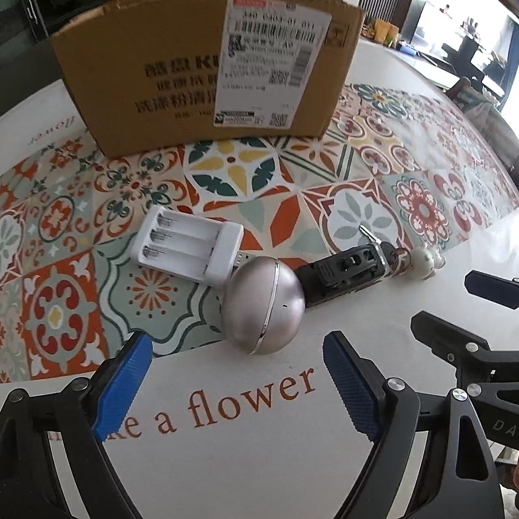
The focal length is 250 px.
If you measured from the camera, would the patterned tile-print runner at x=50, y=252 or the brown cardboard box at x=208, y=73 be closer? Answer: the brown cardboard box
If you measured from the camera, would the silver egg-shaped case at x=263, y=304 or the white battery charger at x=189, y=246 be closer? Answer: the silver egg-shaped case
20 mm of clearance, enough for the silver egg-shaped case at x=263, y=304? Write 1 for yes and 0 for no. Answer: 0
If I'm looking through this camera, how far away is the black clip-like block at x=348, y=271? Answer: about 135 mm
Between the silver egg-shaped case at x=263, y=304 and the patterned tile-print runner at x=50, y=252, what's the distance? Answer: about 200 mm
